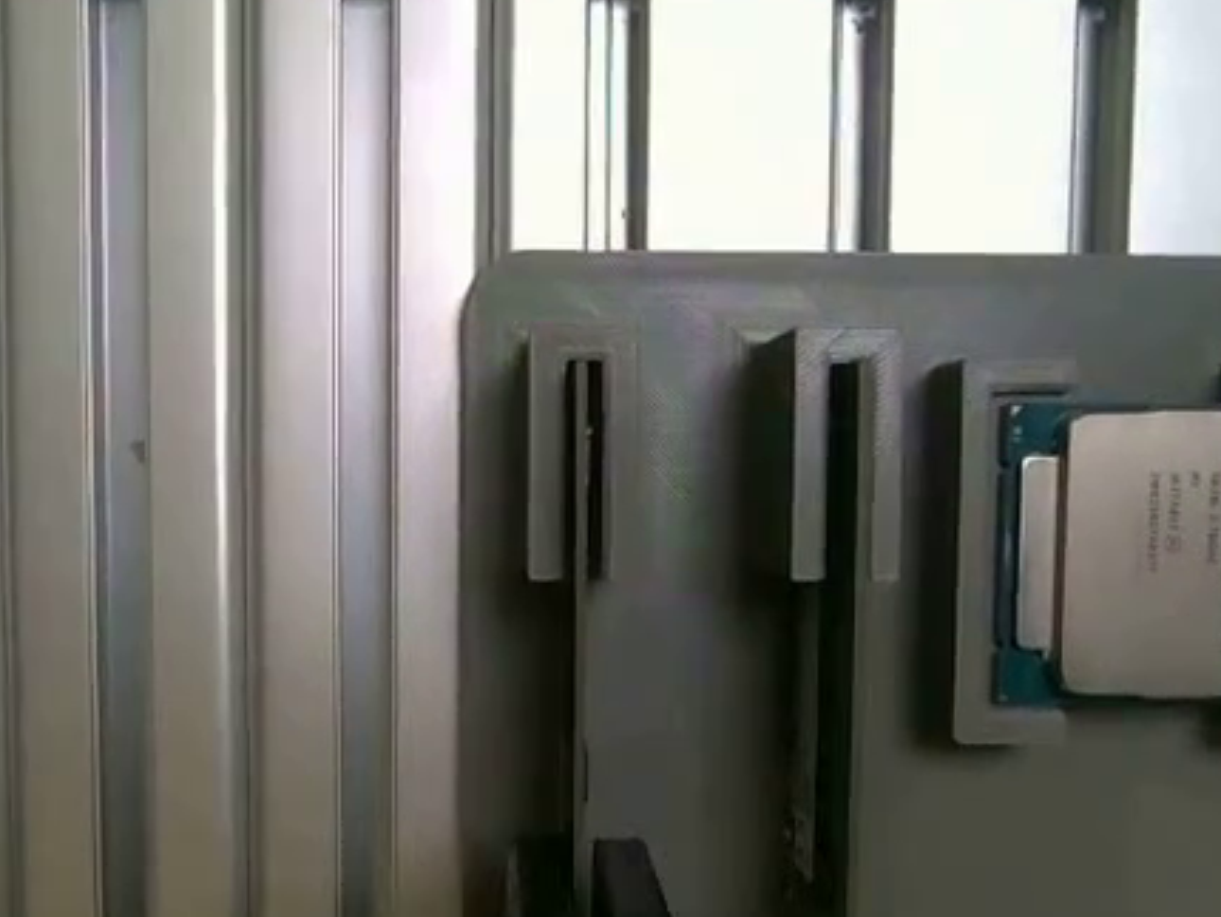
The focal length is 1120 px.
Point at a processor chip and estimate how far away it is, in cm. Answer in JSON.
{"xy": [1188, 506], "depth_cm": 16.2}
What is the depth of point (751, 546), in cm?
17.6
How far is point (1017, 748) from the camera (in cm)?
17.8
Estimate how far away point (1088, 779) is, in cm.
17.9
